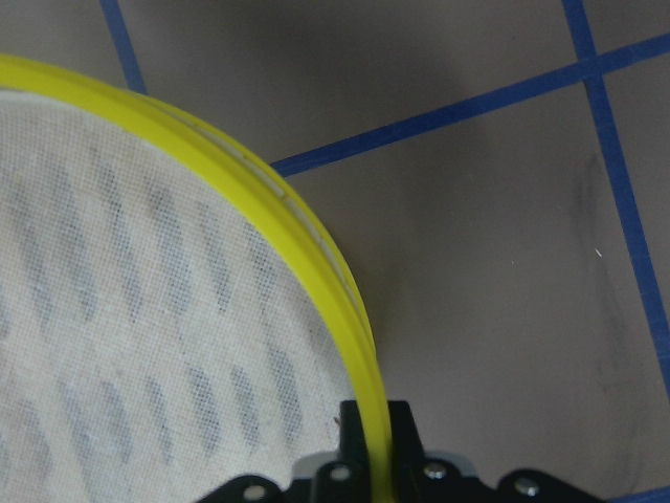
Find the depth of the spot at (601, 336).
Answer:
From the lens, the spot at (601, 336) is about 26.6 centimeters away.
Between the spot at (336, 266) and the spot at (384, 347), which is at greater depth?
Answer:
As for the spot at (336, 266) and the spot at (384, 347), the farther away is the spot at (384, 347).
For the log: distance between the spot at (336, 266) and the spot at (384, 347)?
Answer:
The estimated distance from the spot at (384, 347) to the spot at (336, 266) is 15.1 centimeters.
